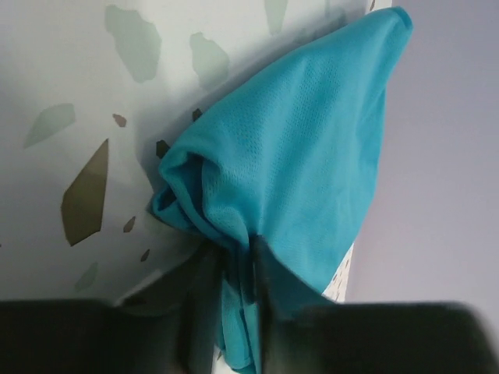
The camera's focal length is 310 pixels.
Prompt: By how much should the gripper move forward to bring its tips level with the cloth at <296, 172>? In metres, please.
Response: around 0.028 metres

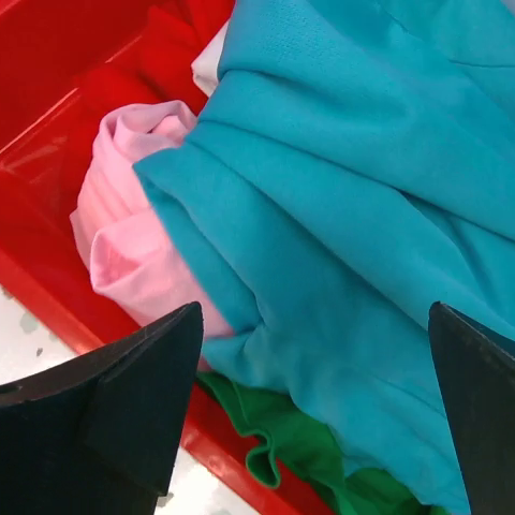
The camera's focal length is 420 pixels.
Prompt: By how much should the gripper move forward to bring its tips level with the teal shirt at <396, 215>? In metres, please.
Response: around 0.044 metres

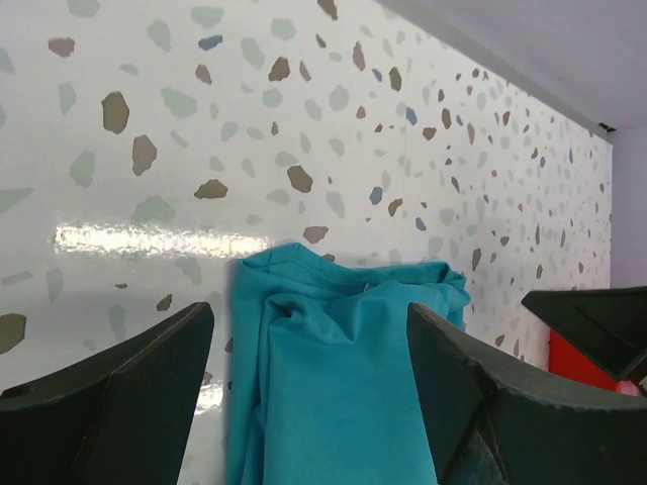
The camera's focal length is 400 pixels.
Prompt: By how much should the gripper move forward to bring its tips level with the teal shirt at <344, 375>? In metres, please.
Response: around 0.022 metres

